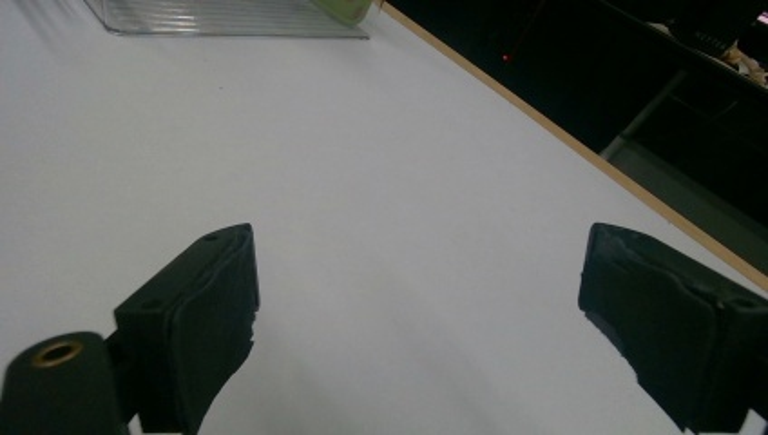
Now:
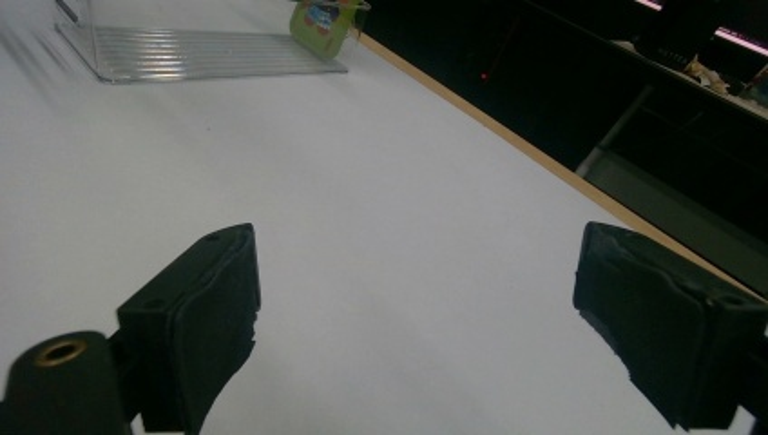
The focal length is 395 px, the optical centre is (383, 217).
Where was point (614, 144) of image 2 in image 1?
[638, 133]
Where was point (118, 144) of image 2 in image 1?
[124, 98]
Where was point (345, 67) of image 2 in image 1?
[365, 34]
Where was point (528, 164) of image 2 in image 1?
[556, 145]
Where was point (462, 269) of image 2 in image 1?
[487, 251]
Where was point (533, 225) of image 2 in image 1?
[562, 209]
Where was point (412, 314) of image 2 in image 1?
[433, 297]
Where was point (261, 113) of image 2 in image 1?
[278, 75]
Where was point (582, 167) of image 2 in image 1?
[604, 155]
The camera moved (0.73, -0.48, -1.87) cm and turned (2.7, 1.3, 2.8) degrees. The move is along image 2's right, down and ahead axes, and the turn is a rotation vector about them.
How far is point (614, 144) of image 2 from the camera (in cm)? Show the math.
In image 1: (638, 133)
Lens distortion: small
Without the rotation = (638, 133) rotated by (-2.7, -1.3, -2.8) degrees = (619, 142)
Parallax in x = 619 − 614 = 5 px, too small to triangulate
Estimated depth ≈ 156.5 cm
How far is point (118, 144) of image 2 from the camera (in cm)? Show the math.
In image 1: (124, 98)
Lens distortion: small
Without the rotation = (124, 98) rotated by (-2.7, -1.3, -2.8) degrees = (109, 129)
Parallax in y = 129 − 144 = -15 px
Pixels from centre = 129 − 217 = -88 px
Depth = (focal length × move down − pixels from centre × move ahead) ÷ parallax = (395 × (-0.48) − (-88) × (-1.87)) ÷ (-15) = (-189.6 − 164.56) ÷ (-15) = -354.16 ÷ (-15) = 23.6 cm
